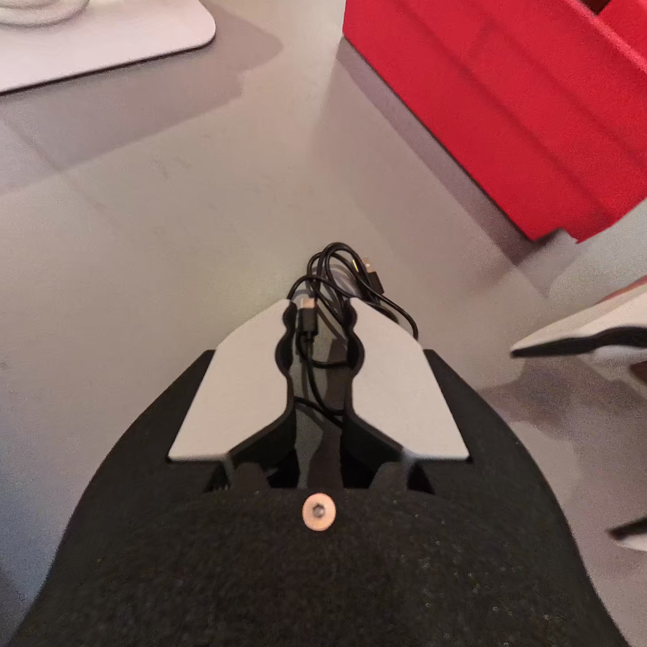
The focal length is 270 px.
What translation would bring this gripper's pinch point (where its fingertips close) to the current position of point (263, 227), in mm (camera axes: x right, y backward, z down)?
(-39, -39, -55)

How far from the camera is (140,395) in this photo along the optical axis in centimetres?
13.8

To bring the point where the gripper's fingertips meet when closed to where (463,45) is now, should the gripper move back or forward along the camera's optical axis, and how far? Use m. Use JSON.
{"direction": "forward", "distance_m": 0.045}

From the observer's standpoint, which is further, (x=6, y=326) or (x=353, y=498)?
(x=6, y=326)

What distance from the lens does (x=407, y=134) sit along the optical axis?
24.1cm

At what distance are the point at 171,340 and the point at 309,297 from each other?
82 millimetres

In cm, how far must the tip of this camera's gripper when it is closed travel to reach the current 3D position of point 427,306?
9.0

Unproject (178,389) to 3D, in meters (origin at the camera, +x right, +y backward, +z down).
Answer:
(-0.042, -0.079, 0.019)

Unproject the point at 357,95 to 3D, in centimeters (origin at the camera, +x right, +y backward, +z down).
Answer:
(3.0, -24.2, -20.3)

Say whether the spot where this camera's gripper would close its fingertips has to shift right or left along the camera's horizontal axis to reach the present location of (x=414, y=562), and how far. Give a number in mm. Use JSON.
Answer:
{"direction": "right", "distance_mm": 16}

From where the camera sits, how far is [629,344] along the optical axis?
0.117m

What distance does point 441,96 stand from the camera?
0.219 metres

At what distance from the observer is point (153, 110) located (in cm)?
19.0

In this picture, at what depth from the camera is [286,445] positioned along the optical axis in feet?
0.239

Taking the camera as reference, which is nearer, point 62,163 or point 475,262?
point 62,163

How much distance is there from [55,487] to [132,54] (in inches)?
10.89

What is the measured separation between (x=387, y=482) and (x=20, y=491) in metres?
0.161

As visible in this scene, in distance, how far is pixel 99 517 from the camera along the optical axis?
5.2 centimetres

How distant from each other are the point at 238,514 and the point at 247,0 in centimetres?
38.6

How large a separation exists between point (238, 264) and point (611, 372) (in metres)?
0.290

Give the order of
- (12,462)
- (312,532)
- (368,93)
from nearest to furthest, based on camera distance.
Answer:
(312,532) < (12,462) < (368,93)

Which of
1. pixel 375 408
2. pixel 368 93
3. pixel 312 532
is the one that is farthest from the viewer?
pixel 368 93

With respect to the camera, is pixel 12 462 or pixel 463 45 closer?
pixel 12 462

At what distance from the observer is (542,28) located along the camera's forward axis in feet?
0.504

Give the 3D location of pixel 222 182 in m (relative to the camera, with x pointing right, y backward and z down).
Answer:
(-0.069, -0.185, -0.096)

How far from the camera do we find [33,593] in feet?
0.357

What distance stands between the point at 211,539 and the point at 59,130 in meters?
0.249
